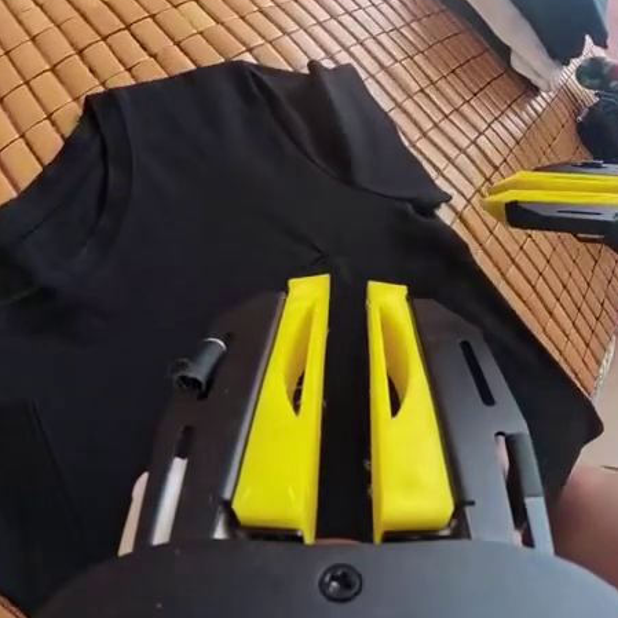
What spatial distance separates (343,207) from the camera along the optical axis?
292 mm

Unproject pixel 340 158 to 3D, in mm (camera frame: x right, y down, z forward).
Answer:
(24, -121, 298)

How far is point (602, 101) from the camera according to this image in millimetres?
452

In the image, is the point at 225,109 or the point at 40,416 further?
the point at 225,109

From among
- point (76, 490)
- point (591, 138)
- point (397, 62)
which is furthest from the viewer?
point (591, 138)

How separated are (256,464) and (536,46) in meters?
0.609

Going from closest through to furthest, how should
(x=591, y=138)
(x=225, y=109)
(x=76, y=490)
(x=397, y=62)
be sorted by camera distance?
(x=76, y=490), (x=225, y=109), (x=397, y=62), (x=591, y=138)

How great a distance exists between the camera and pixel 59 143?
9.14 inches

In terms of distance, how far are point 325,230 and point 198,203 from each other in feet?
0.310

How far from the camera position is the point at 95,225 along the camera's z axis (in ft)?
0.777

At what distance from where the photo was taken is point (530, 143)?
1.341 ft

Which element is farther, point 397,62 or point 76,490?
point 397,62

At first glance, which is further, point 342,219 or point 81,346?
point 342,219

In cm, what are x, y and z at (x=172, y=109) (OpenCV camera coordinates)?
(-10.7, -14.7, 26.1)

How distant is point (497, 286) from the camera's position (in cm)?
34.1

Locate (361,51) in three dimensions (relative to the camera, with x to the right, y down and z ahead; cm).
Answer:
(4.8, -26.4, 34.2)

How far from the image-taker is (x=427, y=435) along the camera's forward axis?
2.93 inches

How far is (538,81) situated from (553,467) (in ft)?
1.657

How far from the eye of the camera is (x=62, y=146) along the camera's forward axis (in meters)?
0.232

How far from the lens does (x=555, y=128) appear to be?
17.38 inches

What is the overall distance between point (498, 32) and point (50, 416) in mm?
636

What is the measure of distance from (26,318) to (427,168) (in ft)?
1.136

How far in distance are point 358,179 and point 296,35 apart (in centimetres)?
17.1
